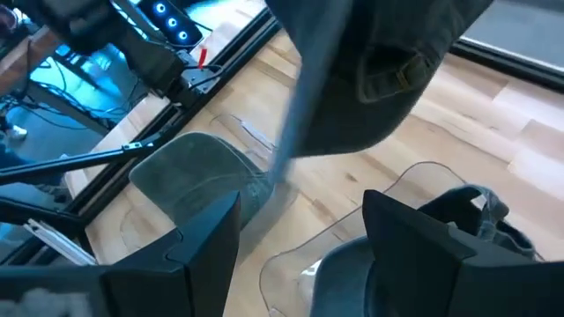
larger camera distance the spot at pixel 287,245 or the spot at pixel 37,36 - The spot at pixel 37,36
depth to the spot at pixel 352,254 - 39.6 cm
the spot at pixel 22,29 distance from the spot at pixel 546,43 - 182.9 cm
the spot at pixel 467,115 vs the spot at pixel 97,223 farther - The spot at pixel 97,223
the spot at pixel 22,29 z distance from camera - 128.2 cm
